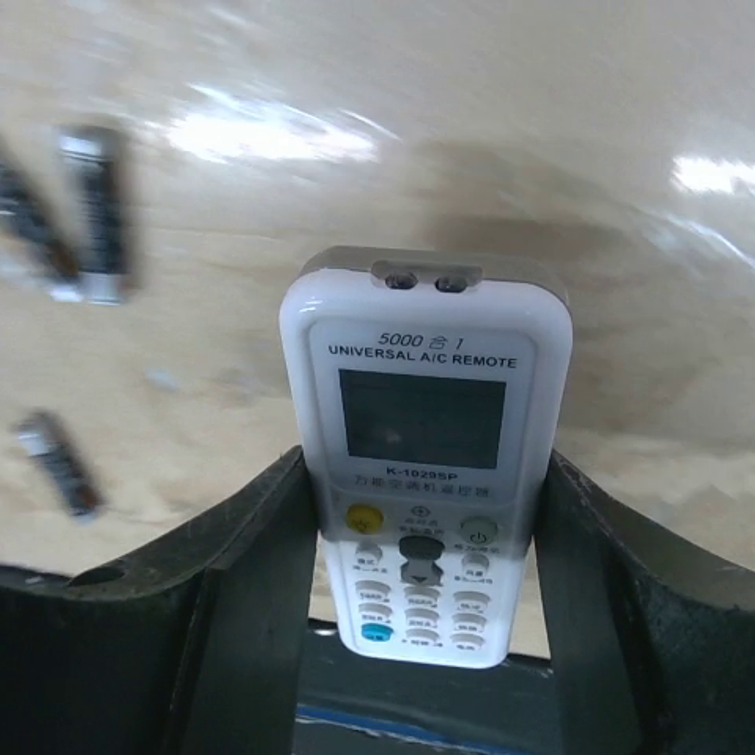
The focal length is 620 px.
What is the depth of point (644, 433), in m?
0.159
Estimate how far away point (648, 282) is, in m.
0.136
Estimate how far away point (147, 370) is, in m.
0.177
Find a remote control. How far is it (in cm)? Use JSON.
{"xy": [427, 360], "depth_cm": 10.3}
